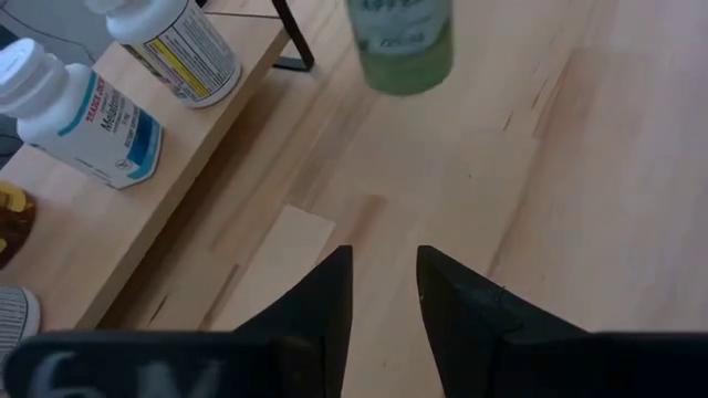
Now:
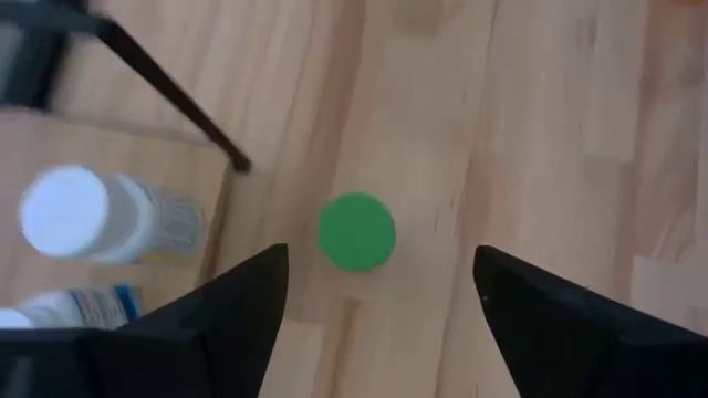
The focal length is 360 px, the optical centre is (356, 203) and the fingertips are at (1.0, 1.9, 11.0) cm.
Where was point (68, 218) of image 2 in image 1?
out of view
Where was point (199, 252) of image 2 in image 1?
[224, 101]
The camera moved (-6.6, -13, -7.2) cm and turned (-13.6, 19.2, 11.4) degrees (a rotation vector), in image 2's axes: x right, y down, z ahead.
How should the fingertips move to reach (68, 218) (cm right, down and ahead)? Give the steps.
In image 1: out of view, so can't triangulate
Estimated depth ~ 16.1 cm
Right of the camera ~ -13.1 cm
Down from the camera ~ 0.7 cm
From the fingertips = (right, down, depth) - fingertips = (-13.1, 0.7, 16.1) - (1.0, 1.9, 11.0) = (-14.1, -1.2, 5.1) cm
Between the fingers? no
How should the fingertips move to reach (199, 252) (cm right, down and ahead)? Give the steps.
In image 1: (224, 101)
Lens distortion: small
Corrected for the turn = (224, 101) rotated by (13.6, -19.2, -11.4) degrees = (-2, 16)
Parallax in y = 16 - 252 = -236 px
Pixels from centre = 16 - 203 = -187 px
Depth = (focal length * move down - pixels from centre * move ahead) / parallax = (360 * (-13) - (-187) * (-7.2)) / (-236) = (-4680 - 1346.4) / (-236) = -6026.4 / (-236) = 25.5 cm
Right of the camera = (x - centre x) * depth / focal length = (199 - 356) * 25.5 / 360 = -11.1 cm
Down from the camera = (y - centre y) * depth / focal length = (252 - 203) * 25.5 / 360 = 3.5 cm
From the fingertips = (right, down, depth) - fingertips = (-11.1, 3.5, 25.5) - (1.0, 1.9, 11.0) = (-12.1, 1.6, 14.5) cm
Between the fingers? no
